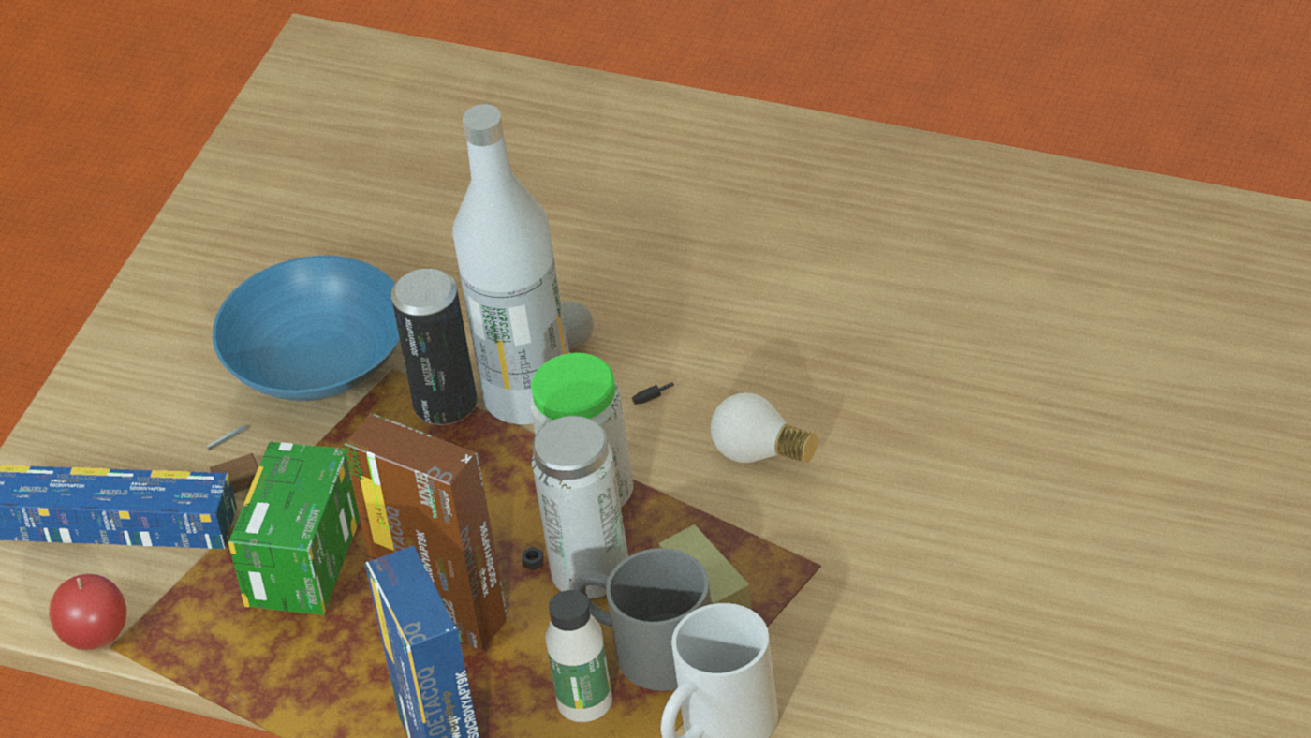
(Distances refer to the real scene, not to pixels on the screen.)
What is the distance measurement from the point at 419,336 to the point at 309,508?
17.7cm

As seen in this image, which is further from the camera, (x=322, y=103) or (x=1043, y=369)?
(x=322, y=103)

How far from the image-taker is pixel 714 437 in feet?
10.92

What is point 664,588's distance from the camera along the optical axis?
3213 mm

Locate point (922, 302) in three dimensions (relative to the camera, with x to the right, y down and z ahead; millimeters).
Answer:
(222, -55, 3459)

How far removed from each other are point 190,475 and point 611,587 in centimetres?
38.8

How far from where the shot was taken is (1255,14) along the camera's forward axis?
4.99m

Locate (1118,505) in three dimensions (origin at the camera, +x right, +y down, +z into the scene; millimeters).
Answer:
(364, 107, 3276)

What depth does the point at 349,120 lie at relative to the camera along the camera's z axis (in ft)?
12.12

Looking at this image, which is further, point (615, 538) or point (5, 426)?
point (5, 426)

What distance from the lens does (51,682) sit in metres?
4.42

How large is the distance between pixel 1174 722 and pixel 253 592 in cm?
72.7

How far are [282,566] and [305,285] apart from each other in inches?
13.68

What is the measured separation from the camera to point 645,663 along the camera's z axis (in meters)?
3.17

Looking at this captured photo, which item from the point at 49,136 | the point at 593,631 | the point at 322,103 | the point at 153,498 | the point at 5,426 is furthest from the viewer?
the point at 49,136

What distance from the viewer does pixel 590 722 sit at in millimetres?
3168

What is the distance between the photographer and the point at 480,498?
314.8cm
